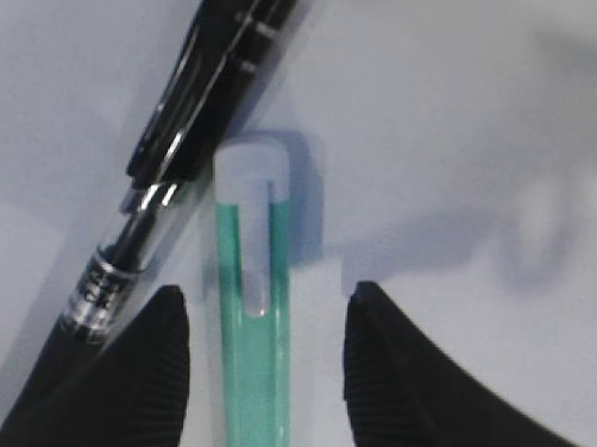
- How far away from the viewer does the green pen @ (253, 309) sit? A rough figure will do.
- I'd say 12 centimeters.
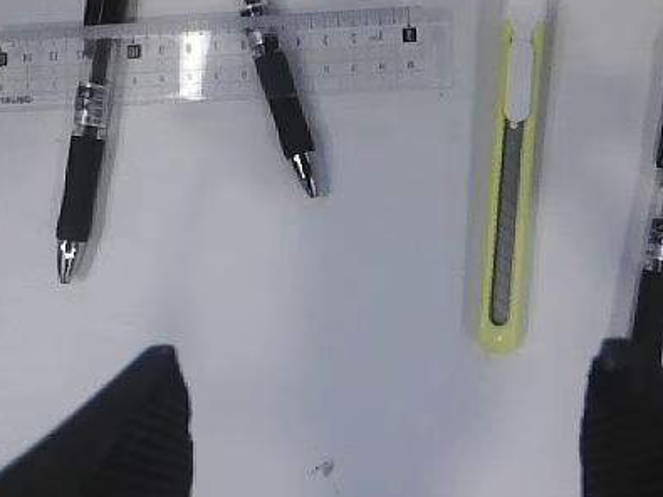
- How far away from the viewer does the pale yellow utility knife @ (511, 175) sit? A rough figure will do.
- I'd say 28 centimeters.
